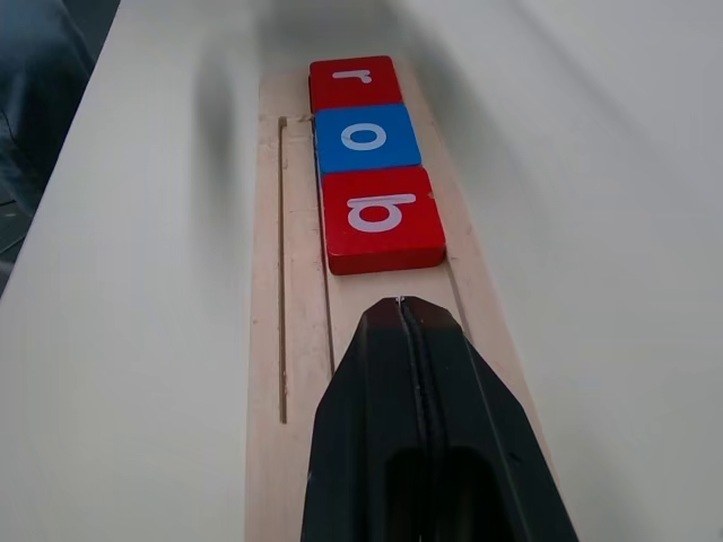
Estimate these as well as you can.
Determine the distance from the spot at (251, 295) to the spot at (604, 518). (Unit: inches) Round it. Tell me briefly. About 4 in apart.
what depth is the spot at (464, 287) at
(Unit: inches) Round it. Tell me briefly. Maybe 5 in.
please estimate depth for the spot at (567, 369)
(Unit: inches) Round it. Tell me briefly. Close to 4 in.
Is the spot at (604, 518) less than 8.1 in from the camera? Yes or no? yes
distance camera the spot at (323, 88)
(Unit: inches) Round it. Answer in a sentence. The camera is 6 in from the spot at (323, 88).
